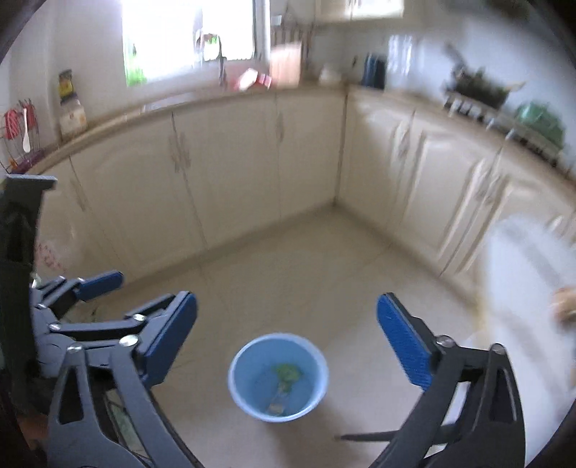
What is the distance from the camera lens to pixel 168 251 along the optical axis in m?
0.915

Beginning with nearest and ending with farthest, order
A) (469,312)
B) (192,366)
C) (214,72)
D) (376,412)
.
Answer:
(376,412) < (192,366) < (469,312) < (214,72)

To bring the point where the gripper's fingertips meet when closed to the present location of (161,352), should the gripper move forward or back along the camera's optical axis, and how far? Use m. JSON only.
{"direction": "back", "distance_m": 0.062}

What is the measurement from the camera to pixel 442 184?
29.30 inches

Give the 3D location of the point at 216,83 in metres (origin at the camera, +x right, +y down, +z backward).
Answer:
(-0.408, -0.884, -1.064)

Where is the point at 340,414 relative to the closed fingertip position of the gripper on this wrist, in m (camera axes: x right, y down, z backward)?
(0.173, 0.546, -0.386)

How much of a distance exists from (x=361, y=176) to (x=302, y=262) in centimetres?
56.4

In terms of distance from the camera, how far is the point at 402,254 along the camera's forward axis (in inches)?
41.75

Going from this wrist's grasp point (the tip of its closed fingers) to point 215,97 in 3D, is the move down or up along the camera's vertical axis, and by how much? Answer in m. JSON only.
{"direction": "up", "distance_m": 0.534}

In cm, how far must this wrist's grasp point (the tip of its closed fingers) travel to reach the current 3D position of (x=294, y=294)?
81.6

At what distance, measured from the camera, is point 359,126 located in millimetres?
1005

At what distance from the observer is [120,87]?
773mm

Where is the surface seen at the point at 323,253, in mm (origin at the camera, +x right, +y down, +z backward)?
(191, 106, -1103)

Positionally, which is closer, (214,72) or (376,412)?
(376,412)

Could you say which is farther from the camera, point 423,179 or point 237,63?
point 237,63

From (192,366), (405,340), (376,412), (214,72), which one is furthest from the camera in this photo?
(214,72)

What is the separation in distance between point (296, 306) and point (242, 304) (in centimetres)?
22.0

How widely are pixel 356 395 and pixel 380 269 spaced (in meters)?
0.605

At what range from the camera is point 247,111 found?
786mm

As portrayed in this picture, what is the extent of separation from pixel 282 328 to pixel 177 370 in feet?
1.418

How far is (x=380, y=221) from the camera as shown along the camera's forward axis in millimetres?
1145

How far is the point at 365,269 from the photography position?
100.1 cm

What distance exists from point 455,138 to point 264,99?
0.777 metres

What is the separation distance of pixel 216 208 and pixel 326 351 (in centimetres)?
73.7

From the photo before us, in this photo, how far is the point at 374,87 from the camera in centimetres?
103.0

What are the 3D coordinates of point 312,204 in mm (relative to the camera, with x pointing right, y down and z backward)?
(156, -162, -1287)
